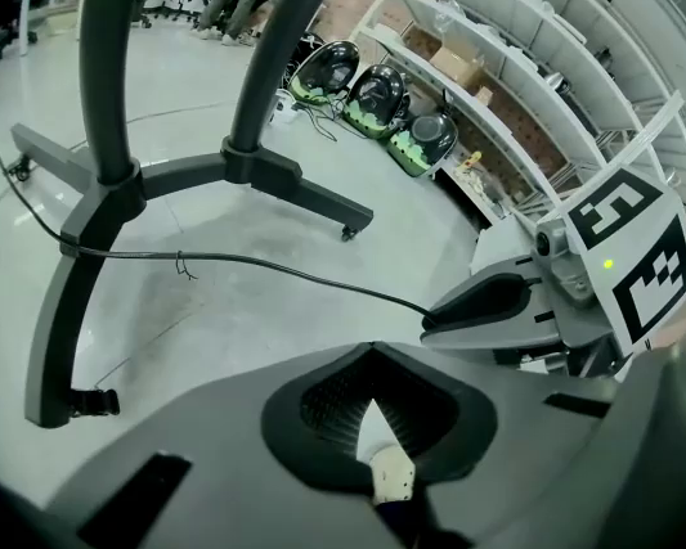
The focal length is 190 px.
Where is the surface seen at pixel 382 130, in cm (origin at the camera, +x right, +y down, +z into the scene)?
(22.2, -86.9, 96.8)

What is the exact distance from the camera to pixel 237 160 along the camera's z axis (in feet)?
0.868

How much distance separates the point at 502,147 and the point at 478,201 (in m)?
0.731

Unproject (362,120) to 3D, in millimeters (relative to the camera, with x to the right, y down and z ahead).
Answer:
(89, -890, 917)

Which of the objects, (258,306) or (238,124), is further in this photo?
(258,306)

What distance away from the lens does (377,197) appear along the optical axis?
0.698 metres

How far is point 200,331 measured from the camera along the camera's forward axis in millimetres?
260

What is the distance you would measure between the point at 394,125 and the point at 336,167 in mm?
700

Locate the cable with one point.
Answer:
(209, 256)

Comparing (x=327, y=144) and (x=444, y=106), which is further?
(x=444, y=106)

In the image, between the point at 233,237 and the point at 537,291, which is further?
the point at 233,237

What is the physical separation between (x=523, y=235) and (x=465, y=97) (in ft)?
3.094

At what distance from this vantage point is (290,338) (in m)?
0.323

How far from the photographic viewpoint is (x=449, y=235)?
88.7 cm

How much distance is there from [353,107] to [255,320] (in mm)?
1189

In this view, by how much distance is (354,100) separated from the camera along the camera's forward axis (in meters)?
0.846

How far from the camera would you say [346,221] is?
1.330ft

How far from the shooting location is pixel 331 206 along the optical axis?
37.0cm
